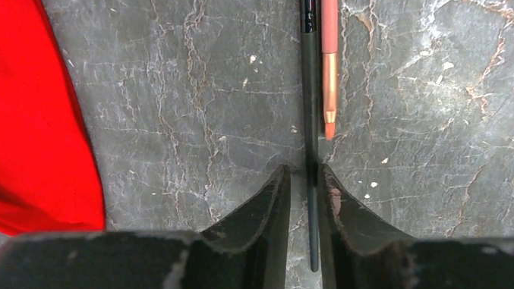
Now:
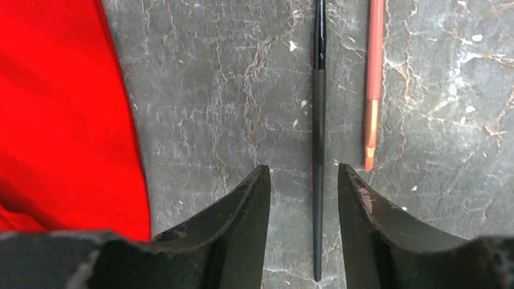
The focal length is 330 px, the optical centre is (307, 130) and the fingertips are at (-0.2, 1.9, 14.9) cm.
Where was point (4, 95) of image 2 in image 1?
out of view
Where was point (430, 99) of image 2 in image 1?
[398, 54]
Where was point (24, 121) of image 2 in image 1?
out of view
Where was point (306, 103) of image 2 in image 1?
[256, 59]
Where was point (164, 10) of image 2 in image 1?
out of view
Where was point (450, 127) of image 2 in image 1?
[424, 87]
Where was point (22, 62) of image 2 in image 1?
out of view
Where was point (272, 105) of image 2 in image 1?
[218, 62]
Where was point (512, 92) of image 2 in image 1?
[499, 45]
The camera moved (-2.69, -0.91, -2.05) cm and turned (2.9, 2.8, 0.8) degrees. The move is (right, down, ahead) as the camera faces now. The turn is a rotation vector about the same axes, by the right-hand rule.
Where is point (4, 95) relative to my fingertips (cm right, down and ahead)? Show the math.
In image 1: out of view, so can't triangulate
Depth by eye ~ 15.0 cm
Right of the camera ~ -14.0 cm
Down from the camera ~ -1.6 cm
Offset = (right, down, depth) - fingertips = (-14.0, -1.6, 15.0) - (-0.2, 1.9, 14.9) = (-13.8, -3.5, 0.1) cm
Is that point where the fingertips would close? no
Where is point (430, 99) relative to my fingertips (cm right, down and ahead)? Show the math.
In image 1: (398, 54)
Lens distortion: small
Without the rotation = (398, 54) rotated by (-2.9, -2.8, -0.8) degrees = (379, 71)
Parallax in x = 379 - 430 = -51 px
Pixels from centre = 379 - 307 = 72 px
Depth = (focal length * move right - pixels from centre * move ahead) / parallax = (330 * (-2.69) - 72 * (-2.05)) / (-51) = (-887.7 - (-147.6)) / (-51) = -740.1 / (-51) = 14.5 cm
Right of the camera = (x - centre x) * depth / focal length = (430 - 307) * 14.5 / 330 = 5.4 cm
Down from the camera = (y - centre y) * depth / focal length = (99 - 130) * 14.5 / 330 = -1.4 cm
Offset = (right, down, depth) - fingertips = (5.4, -1.4, 14.5) - (-0.2, 1.9, 14.9) = (5.6, -3.3, -0.4) cm
Is that point where the fingertips would close? no
